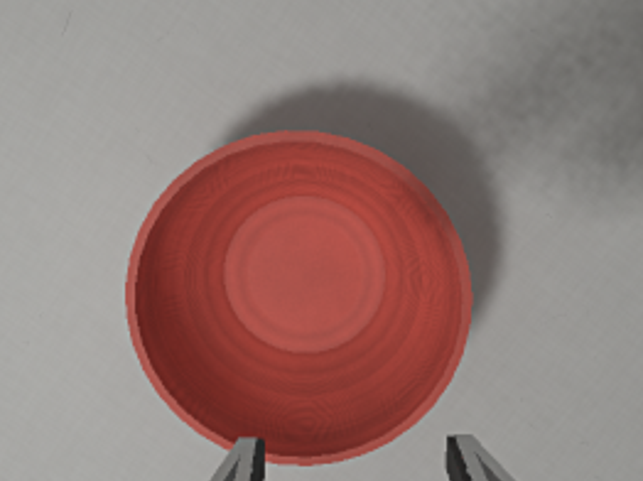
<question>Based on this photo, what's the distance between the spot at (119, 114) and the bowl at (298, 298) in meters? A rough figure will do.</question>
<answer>0.09 meters.</answer>
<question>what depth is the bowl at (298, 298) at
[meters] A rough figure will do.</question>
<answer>0.29 meters.</answer>
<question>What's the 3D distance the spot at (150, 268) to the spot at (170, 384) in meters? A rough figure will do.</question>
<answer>0.04 meters.</answer>
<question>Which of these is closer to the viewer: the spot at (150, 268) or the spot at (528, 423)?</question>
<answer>The spot at (150, 268).</answer>
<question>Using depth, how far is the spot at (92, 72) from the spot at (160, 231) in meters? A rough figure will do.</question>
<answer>0.07 meters.</answer>
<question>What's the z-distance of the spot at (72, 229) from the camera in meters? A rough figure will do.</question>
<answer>0.30 meters.</answer>
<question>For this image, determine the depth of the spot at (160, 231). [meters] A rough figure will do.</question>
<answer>0.26 meters.</answer>
